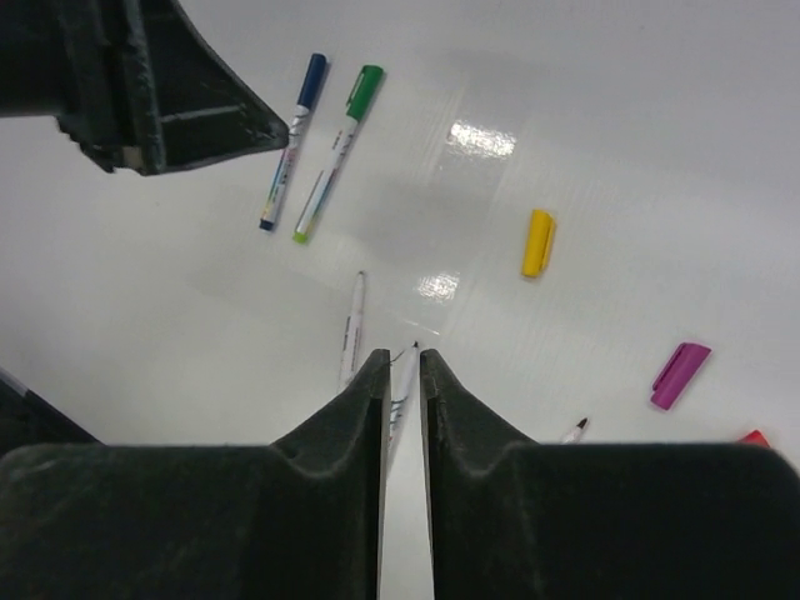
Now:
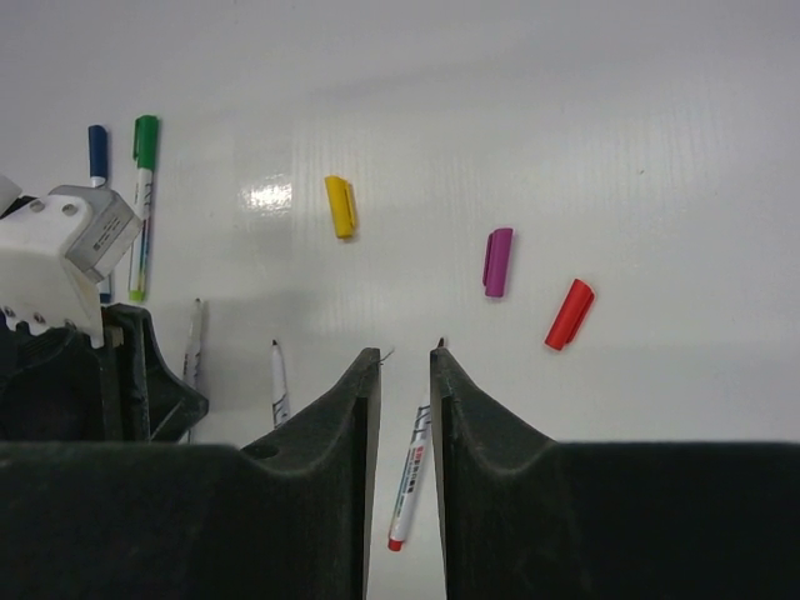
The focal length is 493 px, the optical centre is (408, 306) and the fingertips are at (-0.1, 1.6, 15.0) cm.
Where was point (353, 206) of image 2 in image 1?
[549, 248]
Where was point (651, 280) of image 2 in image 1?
out of view
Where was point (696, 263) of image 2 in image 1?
out of view
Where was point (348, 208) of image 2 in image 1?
[544, 249]
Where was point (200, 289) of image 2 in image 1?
[368, 259]
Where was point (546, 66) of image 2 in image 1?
out of view
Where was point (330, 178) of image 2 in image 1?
[539, 212]
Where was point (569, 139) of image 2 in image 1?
out of view
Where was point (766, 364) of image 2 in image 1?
out of view
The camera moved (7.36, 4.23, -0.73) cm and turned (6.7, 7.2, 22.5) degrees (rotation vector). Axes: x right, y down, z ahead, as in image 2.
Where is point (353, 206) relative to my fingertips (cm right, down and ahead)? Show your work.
In image 1: (549, 248)
Lens distortion: small
With the camera's turn undone = (549, 248) rotated by (-6.7, -7.2, -22.5) degrees = (464, 269)
Shift in x = 464 - 353 = 111 px
Pixels from centre = 464 - 408 = 56 px
Depth = (focal length × move right - pixels from centre × move ahead) / shift = (493 × 7.36 - 56 × (-0.73)) / 111 = (3628.48 - (-40.88)) / 111 = 3669.36 / 111 = 33.1 cm
Right of the camera = (x - centre x) × depth / focal length = (353 - 408) × 33.1 / 493 = -3.7 cm
Down from the camera = (y - centre y) × depth / focal length = (206 - 306) × 33.1 / 493 = -6.7 cm
Offset = (right, down, depth) - fingertips = (-3.7, -6.7, 33.1) - (-0.1, 1.6, 15.0) = (-3.6, -8.3, 18.1) cm
Would closing now pinch that exact spot? no
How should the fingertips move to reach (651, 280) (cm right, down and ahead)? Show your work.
In image 1: out of view, so can't triangulate
Depth by eye ≈ 27.7 cm
Right of the camera ≈ 13.8 cm
Down from the camera ≈ -1.5 cm
Offset = (right, down, depth) - fingertips = (13.8, -1.5, 27.7) - (-0.1, 1.6, 15.0) = (13.9, -3.1, 12.7) cm
Would closing now pinch that exact spot? no
